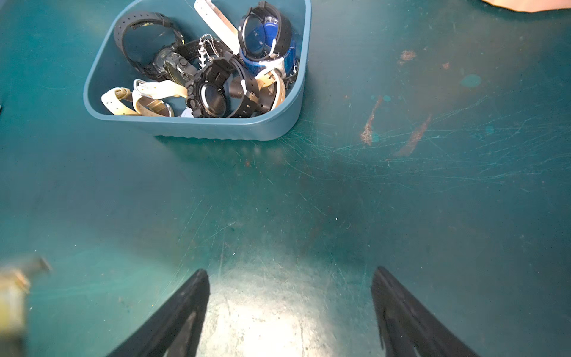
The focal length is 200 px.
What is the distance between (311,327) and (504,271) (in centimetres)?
16.9

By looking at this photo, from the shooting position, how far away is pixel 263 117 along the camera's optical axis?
170 millimetres

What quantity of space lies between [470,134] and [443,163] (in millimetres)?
41

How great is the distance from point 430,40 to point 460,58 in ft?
0.127

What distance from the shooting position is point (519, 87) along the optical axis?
0.683 ft

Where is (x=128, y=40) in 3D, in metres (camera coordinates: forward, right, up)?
(0.254, -0.198, 0.156)

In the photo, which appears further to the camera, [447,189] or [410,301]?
[447,189]

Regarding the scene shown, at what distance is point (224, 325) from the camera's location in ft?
0.626

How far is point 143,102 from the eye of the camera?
0.695 ft

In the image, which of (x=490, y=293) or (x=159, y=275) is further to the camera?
(x=159, y=275)

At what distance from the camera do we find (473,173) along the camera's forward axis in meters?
0.192

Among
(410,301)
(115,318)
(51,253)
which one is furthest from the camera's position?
(51,253)

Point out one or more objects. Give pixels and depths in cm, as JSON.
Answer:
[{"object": "scratched green counter", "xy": [432, 201], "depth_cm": 19.1}]

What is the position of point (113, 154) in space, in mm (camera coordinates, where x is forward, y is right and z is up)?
(273, -234, 23)

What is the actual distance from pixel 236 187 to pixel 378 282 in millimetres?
171

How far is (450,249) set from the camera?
0.585ft

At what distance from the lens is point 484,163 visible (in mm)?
193

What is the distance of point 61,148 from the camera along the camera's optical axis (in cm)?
29.2
